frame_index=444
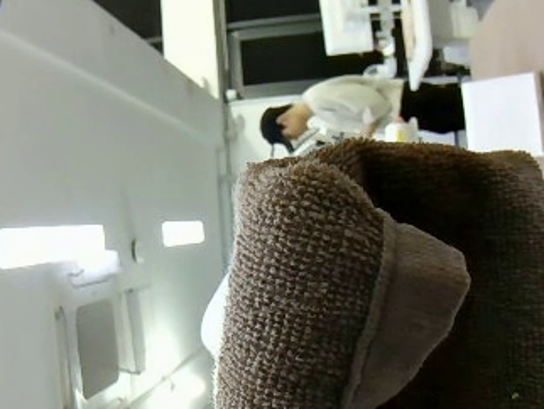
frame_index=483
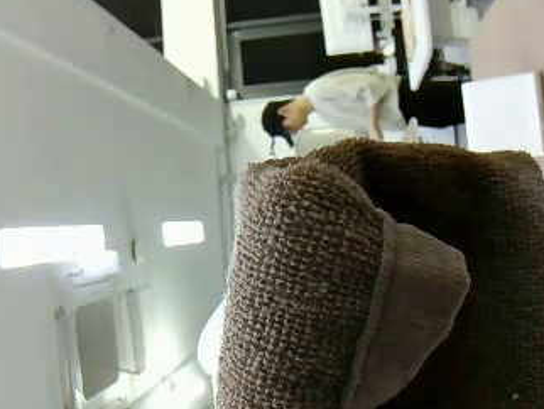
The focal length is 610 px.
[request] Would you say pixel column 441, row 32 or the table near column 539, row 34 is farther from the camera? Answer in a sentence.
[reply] Ranking pixel column 441, row 32 and the table near column 539, row 34 by depth, the farther comes out as pixel column 441, row 32.
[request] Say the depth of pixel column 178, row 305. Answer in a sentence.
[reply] The camera sees pixel column 178, row 305 at a depth of 4.64 metres.
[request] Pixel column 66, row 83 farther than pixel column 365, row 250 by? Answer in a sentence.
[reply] The depth of pixel column 66, row 83 minus the depth of pixel column 365, row 250 comes out to 3.20 metres.
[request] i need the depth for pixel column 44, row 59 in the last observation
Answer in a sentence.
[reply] From the lens, pixel column 44, row 59 in the last observation is about 3.08 metres away.
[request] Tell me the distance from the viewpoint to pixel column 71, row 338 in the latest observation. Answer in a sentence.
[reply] The depth at pixel column 71, row 338 in the latest observation is 3.00 metres.
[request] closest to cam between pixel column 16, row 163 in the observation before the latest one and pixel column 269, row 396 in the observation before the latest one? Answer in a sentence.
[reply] Of pixel column 16, row 163 in the observation before the latest one and pixel column 269, row 396 in the observation before the latest one, the lower depth value goes to pixel column 269, row 396 in the observation before the latest one.
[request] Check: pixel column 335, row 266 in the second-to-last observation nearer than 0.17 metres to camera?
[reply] Yes.
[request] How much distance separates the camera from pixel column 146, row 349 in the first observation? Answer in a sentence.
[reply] Pixel column 146, row 349 in the first observation is at a depth of 3.94 metres.
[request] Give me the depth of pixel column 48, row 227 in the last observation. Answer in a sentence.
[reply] Seen from the camera, pixel column 48, row 227 in the last observation lies at a depth of 2.96 metres.
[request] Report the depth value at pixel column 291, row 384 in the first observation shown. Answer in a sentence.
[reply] The depth at pixel column 291, row 384 in the first observation shown is 0.10 metres.
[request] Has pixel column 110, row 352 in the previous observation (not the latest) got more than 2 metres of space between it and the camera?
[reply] Yes.
